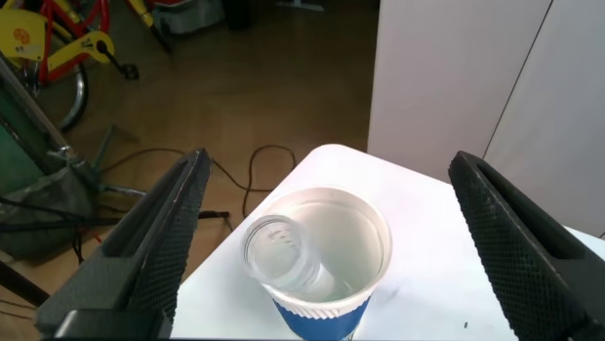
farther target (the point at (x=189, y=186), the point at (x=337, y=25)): The point at (x=337, y=25).
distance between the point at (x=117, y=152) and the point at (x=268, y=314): 1.71 metres.
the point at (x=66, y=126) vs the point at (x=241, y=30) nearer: The point at (x=66, y=126).
